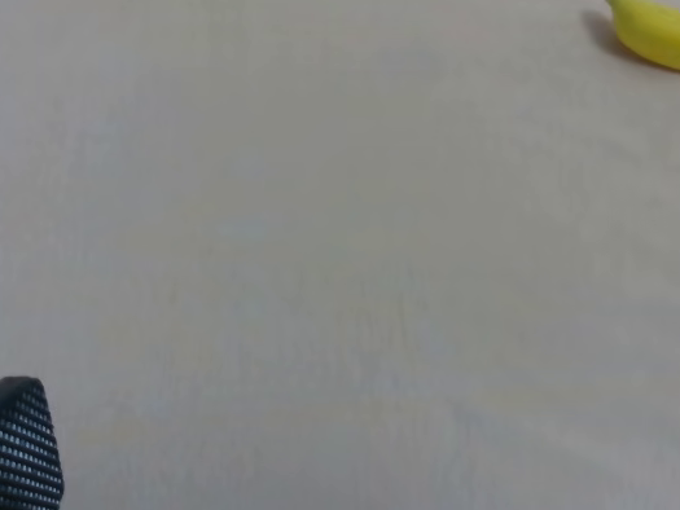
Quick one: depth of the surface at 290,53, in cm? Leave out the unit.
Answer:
52.0
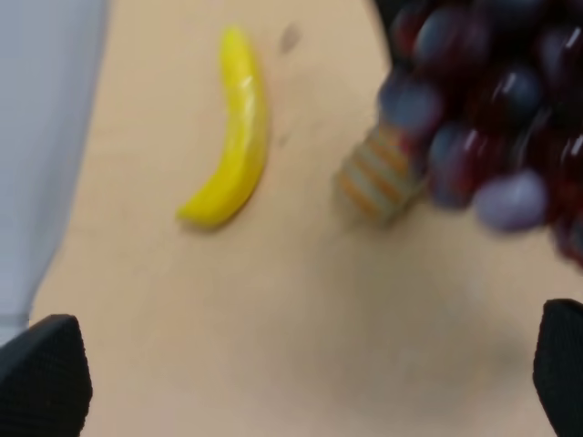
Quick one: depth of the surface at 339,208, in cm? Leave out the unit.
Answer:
46.0
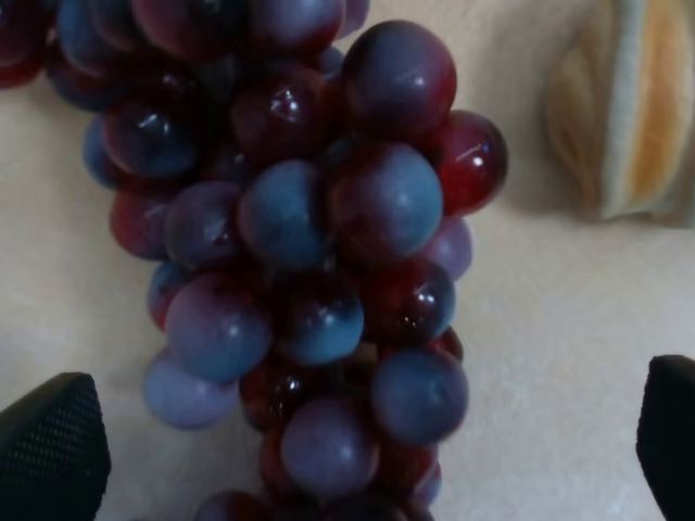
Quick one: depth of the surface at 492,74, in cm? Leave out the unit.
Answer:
17.3
